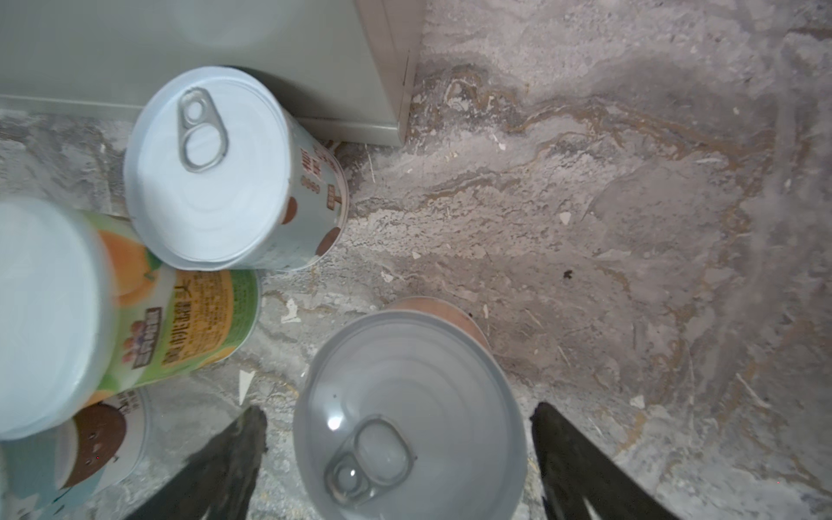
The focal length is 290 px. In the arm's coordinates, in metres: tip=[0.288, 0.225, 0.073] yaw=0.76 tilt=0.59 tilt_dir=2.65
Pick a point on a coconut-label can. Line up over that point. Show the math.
Coconut-label can: pixel (98, 431)
Going straight down, the gripper lands at: (393, 419)
Error right in the picture: about -0.168 m
Error up in the picture: about -0.032 m
Picture right, in the arm's axes = (cos(yaw), sin(yaw)) = (cos(0.76), sin(0.76)) = (0.725, 0.689)
Picture up, in the arm's axes = (-sin(yaw), cos(yaw)) = (-0.689, 0.725)
Move = error right * picture right + error up * picture up = -0.168 * (0.725, 0.689) + (-0.032) * (-0.689, 0.725) = (-0.100, -0.139) m
New position = tip + move = (0.288, 0.225) + (-0.100, -0.139) = (0.188, 0.086) m
Length of the move = sqrt((-0.100)^2 + (-0.139)^2) = 0.171 m
Lined up before the move (within 0.02 m)? 0.171 >= 0.02, so no
